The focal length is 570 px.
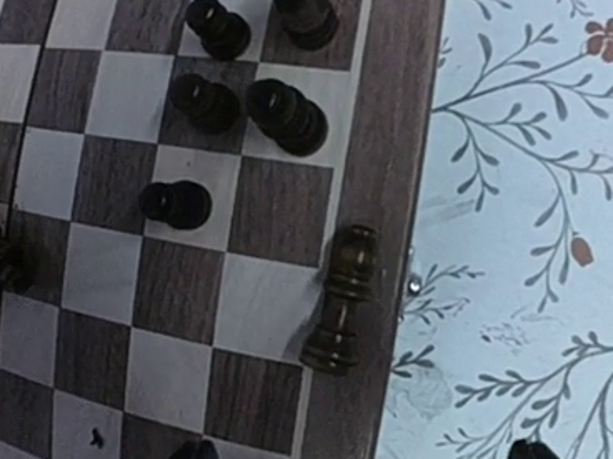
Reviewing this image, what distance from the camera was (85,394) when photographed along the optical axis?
0.187m

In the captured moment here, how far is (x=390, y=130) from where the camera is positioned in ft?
0.551

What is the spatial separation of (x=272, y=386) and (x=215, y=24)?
0.111 meters

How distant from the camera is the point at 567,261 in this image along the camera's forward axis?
17.9 cm

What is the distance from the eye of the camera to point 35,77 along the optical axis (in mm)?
194

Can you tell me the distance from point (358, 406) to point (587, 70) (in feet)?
0.454

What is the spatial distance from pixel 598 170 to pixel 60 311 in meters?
0.195

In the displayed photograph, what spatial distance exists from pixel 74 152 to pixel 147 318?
6.4 cm

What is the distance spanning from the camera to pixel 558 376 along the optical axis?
17.9 cm

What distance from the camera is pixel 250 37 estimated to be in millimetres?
177

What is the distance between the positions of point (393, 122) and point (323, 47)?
33mm

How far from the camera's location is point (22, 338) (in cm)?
19.3

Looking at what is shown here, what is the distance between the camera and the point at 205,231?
0.586ft

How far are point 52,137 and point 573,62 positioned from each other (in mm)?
189

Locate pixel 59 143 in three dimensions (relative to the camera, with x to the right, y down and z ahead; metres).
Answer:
(-0.089, -0.029, 0.190)

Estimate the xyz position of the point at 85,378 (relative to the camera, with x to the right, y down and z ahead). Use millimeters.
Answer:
(-78, 53, 187)

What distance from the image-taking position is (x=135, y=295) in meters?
0.183

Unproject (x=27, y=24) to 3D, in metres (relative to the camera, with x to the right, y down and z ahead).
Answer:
(-0.111, -0.078, 0.196)
